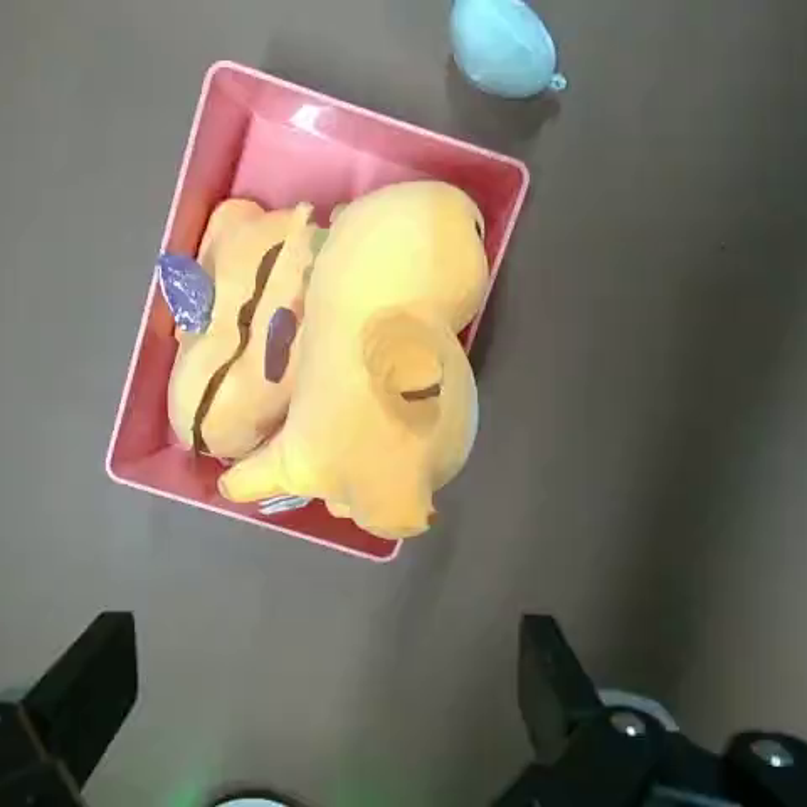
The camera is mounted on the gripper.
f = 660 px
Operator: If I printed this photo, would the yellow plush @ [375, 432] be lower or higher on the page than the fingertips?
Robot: higher
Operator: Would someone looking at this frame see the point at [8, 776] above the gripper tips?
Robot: no
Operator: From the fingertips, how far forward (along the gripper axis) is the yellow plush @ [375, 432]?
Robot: 9.5 in
